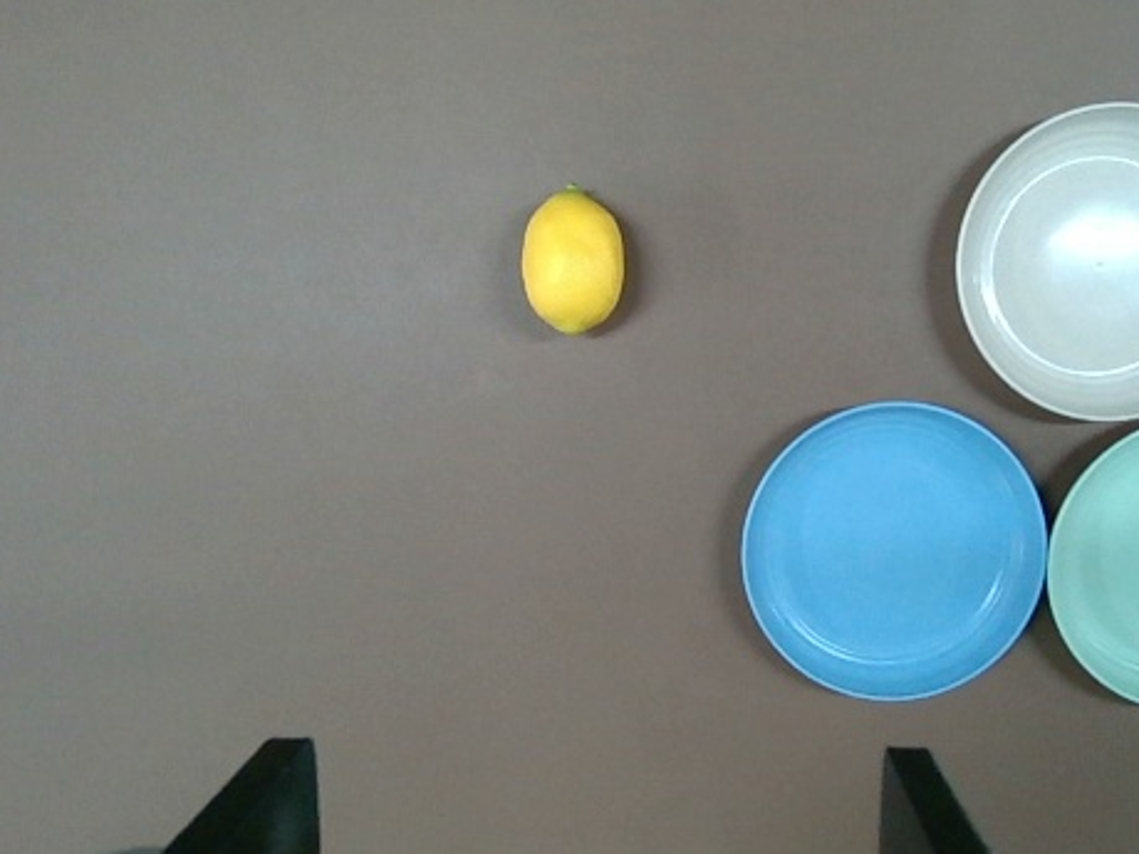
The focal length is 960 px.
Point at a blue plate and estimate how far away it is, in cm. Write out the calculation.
Pixel: (892, 533)
Edges: (744, 550), (1043, 550)
Size in the image = 1043 − 744 = 299 px
Real size ≈ 19.3 cm
Distance from the camera = focal length × real size / size in the image = 960 × 19.3 / 299 = 62.0 cm
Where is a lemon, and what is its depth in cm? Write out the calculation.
Pixel: (573, 253)
Edges: (571, 186), (571, 332)
Size in the image = 332 − 186 = 146 px
Real size ≈ 9.0 cm
Distance from the camera = focal length × real size / size in the image = 960 × 9.0 / 146 = 59.2 cm
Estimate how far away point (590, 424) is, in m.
0.643
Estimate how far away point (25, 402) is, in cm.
65.5
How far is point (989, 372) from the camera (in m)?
0.629
